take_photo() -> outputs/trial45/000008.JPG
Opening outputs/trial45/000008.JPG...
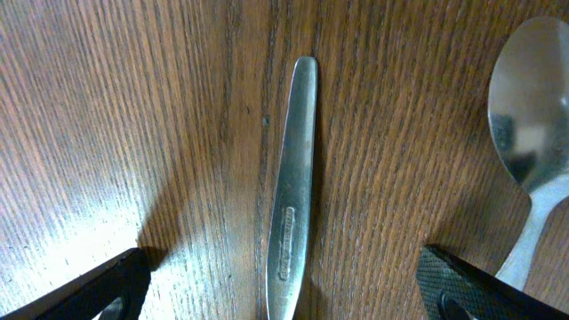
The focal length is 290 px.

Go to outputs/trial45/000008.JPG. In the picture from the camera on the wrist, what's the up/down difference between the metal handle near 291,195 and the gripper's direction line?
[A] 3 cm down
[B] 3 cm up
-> B
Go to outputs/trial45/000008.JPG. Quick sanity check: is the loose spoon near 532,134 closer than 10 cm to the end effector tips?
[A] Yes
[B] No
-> A
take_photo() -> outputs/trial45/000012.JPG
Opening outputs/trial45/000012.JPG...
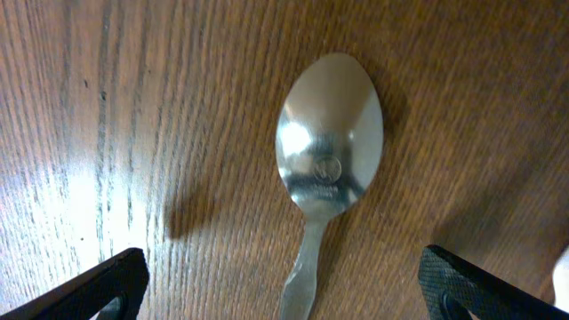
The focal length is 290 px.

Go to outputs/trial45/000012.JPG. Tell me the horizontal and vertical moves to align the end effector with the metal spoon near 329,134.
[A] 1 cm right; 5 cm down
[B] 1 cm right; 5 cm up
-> B
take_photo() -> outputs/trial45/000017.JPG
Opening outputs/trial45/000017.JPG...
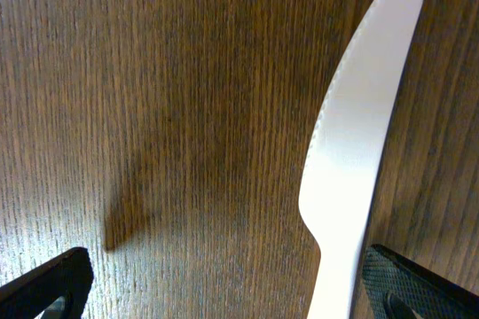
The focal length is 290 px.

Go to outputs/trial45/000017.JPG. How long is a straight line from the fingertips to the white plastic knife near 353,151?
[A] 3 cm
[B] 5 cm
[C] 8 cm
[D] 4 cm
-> B
